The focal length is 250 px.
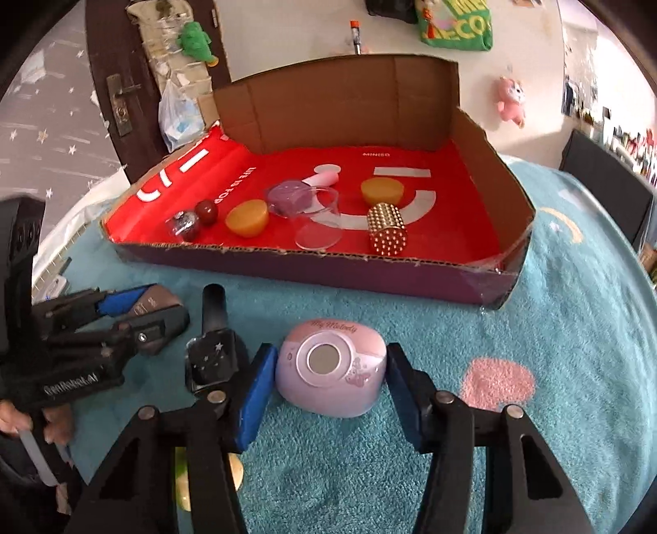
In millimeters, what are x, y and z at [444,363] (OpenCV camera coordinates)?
(60, 41, 117)

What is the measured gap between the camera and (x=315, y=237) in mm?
192

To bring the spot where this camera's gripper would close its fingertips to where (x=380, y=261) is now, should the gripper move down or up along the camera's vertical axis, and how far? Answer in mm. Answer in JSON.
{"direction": "up", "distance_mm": 47}

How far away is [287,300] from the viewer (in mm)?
158

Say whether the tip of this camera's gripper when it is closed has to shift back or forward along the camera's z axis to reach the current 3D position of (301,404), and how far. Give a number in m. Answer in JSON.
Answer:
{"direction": "back", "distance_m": 0.026}

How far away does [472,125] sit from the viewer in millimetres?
159

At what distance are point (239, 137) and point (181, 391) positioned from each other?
37.9 centimetres

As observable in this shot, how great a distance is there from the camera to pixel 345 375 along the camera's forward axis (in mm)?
99

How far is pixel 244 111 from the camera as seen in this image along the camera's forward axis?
30.4 centimetres

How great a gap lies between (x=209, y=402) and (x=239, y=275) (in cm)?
12.0

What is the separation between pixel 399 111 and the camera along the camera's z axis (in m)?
0.257

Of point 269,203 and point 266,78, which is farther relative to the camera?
point 266,78

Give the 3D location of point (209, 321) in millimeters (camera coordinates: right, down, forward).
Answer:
(-70, 21, 135)

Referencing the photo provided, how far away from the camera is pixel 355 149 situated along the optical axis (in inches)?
12.27

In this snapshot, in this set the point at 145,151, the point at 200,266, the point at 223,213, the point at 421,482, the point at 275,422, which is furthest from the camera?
the point at 145,151

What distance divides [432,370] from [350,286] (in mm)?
68

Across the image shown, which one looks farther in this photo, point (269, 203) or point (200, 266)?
point (269, 203)

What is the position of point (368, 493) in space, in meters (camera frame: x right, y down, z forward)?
(0.017, 0.090, 0.081)

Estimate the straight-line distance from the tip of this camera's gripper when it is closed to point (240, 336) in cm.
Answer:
5.8

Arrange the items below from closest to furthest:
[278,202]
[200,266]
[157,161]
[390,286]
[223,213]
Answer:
[390,286] < [200,266] < [278,202] < [223,213] < [157,161]

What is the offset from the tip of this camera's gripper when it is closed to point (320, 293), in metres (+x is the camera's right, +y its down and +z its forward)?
(-0.007, -0.031, 0.029)

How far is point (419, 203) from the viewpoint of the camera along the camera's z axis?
0.683 feet

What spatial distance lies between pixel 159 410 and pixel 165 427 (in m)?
0.077

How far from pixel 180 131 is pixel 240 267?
0.930 m

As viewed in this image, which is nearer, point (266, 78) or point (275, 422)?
point (275, 422)

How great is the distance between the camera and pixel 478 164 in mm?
155

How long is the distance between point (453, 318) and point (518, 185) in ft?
0.273
